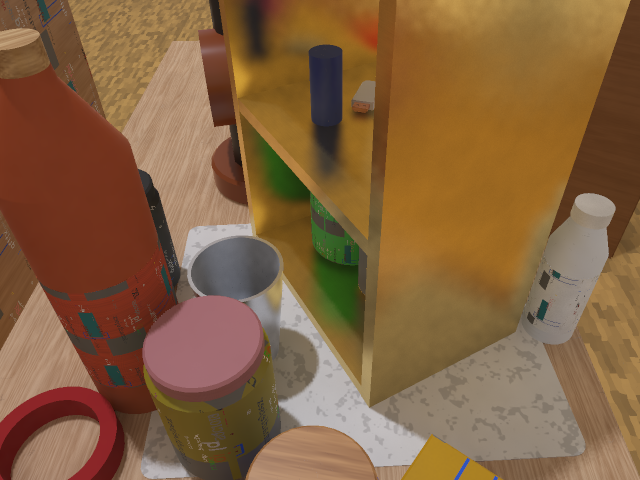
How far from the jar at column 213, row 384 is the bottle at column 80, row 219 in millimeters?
Around 131 millimetres
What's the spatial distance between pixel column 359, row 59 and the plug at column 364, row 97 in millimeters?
Around 83 millimetres
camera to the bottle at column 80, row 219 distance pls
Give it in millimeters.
Around 329 millimetres
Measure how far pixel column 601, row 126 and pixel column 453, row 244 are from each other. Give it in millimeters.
Around 1534 millimetres
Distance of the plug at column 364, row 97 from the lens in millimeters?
Around 483 millimetres
